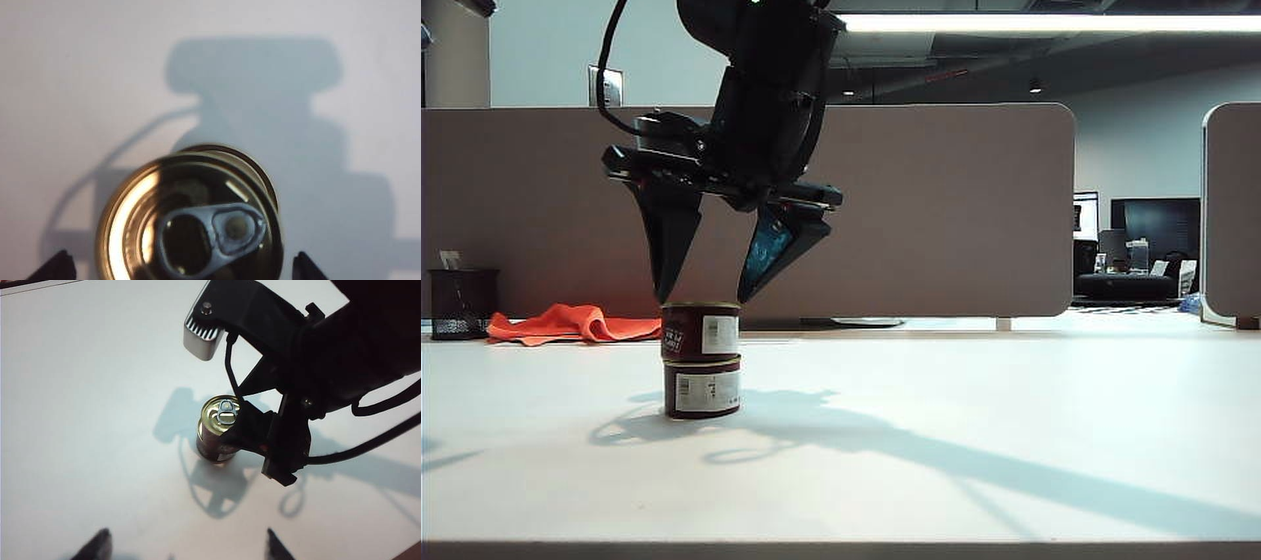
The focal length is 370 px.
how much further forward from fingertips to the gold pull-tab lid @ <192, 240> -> 1 cm.
